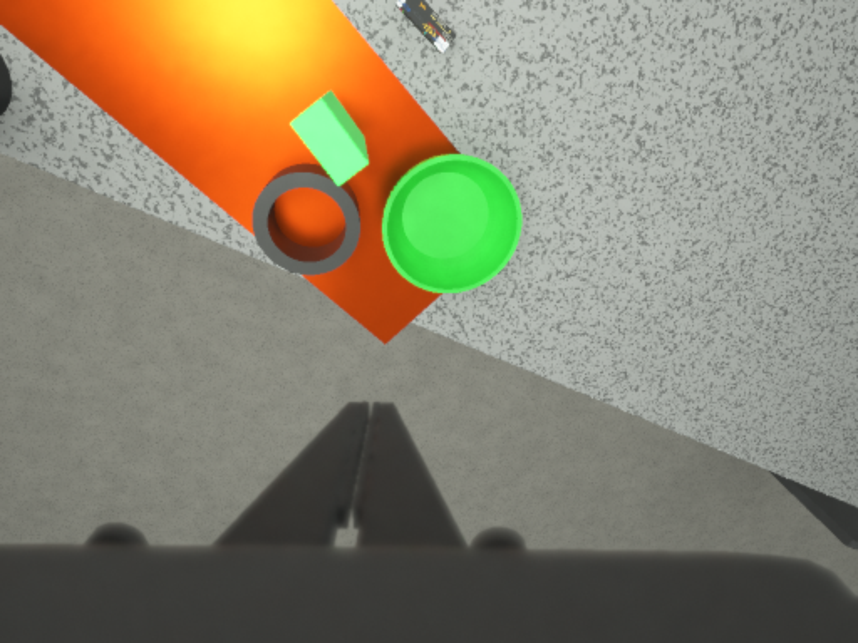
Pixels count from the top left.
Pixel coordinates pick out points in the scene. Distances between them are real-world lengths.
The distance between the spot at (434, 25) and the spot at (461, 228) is 7.8 inches.
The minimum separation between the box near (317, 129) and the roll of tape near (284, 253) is 0.8 inches.
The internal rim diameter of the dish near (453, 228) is 5.4 inches.
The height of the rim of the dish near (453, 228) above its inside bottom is 1.8 inches.
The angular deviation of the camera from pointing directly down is 29°.
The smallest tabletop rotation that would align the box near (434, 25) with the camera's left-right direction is 42°.
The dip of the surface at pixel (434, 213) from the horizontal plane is 0°.
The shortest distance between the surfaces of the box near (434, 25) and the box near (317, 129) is 3.7 inches.
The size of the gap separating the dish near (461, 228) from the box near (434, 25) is 3.6 inches.
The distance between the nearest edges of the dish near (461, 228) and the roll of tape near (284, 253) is 0.9 inches.
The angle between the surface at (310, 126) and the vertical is 90°.
